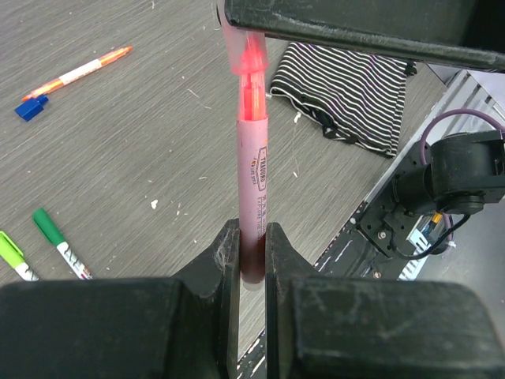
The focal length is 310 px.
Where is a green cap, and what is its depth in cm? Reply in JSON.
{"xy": [43, 220], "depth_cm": 30.5}
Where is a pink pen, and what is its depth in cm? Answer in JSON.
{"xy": [246, 46], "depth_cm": 9.0}
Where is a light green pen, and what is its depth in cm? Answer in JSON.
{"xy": [8, 250], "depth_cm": 29.1}
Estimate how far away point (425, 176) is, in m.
0.396
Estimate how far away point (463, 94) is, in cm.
56.5
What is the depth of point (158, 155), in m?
0.366
